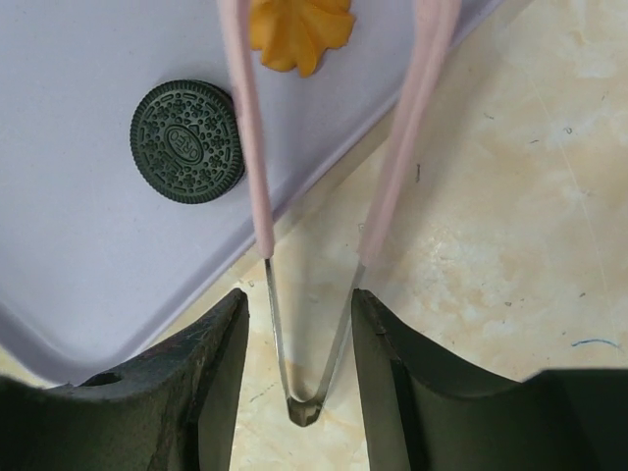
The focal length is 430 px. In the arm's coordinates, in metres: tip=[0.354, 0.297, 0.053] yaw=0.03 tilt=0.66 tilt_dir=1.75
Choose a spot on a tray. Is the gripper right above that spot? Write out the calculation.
Tray: at (66, 255)
Spot straight below the gripper: (313, 268)
Error right in the image ~ -0.115 m
Error up in the image ~ 0.001 m
Image right, in the arm's axes = (cos(yaw), sin(yaw)) = (cos(0.03), sin(0.03)) = (1.000, 0.030)
Image up, in the arm's axes = (-sin(yaw), cos(yaw)) = (-0.030, 1.000)
Move = error right * image right + error up * image up = -0.115 * (1.000, 0.030) + 0.001 * (-0.030, 1.000) = (-0.115, -0.002) m
Target = tip + move = (0.354, 0.297) + (-0.115, -0.002) = (0.239, 0.295) m
Distance to move = sqrt((-0.115)**2 + (-0.002)**2) = 0.115 m
Lined up (within 0.02 m)? 0.115 >= 0.02, so no
